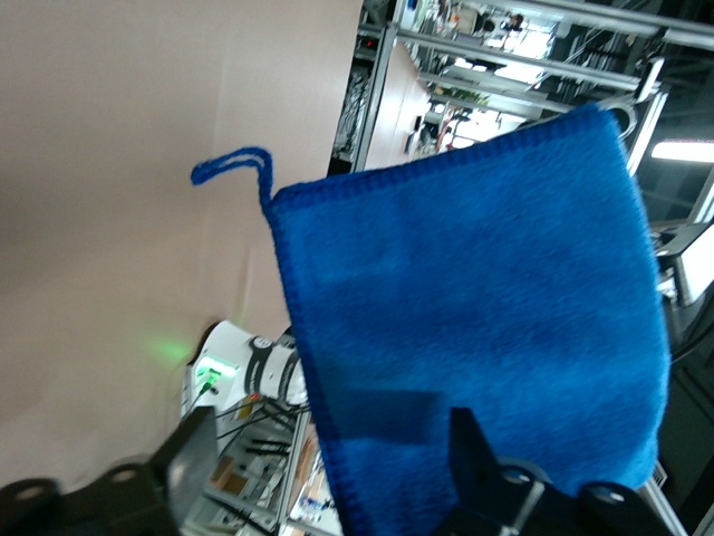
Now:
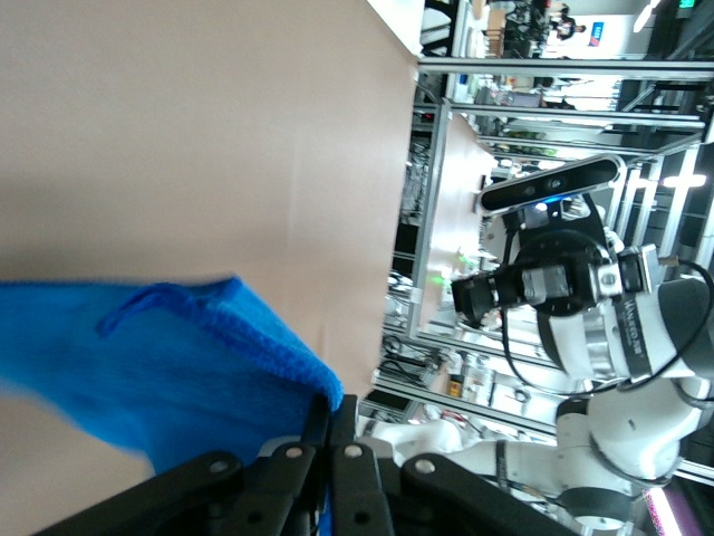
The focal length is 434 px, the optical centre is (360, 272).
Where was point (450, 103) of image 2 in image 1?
[395, 28]
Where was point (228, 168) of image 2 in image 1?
[143, 41]
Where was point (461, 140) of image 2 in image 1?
[402, 72]
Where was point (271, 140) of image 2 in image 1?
[199, 19]
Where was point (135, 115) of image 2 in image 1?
out of view
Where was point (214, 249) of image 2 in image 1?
[123, 143]
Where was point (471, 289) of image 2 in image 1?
moved
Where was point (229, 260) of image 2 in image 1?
[142, 160]
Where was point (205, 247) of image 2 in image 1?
[112, 138]
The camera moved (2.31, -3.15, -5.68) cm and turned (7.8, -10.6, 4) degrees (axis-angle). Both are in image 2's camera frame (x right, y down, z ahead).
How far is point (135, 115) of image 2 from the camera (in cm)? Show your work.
Same point in image 1: out of view, so can't triangulate
Estimated depth ≈ 49.4 cm
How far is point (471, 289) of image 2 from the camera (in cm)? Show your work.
Same point in image 1: it moved, so can't triangulate
Estimated depth ≈ 31.8 cm
